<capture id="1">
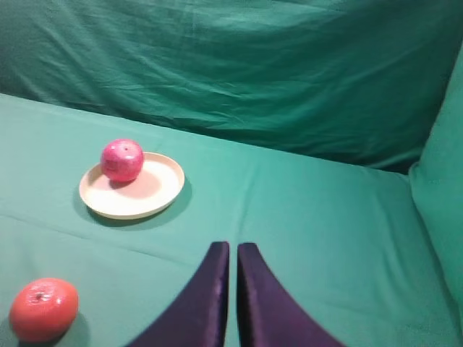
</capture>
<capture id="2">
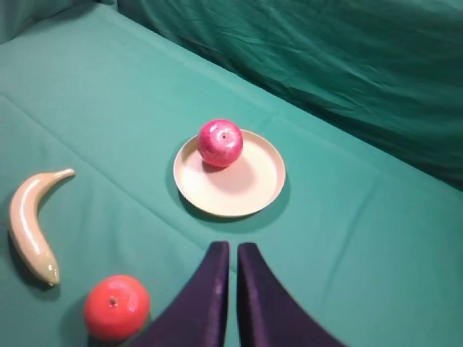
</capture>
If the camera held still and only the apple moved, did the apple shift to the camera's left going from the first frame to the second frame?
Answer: no
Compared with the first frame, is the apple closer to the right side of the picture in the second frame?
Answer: yes
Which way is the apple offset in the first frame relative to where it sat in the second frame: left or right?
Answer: left
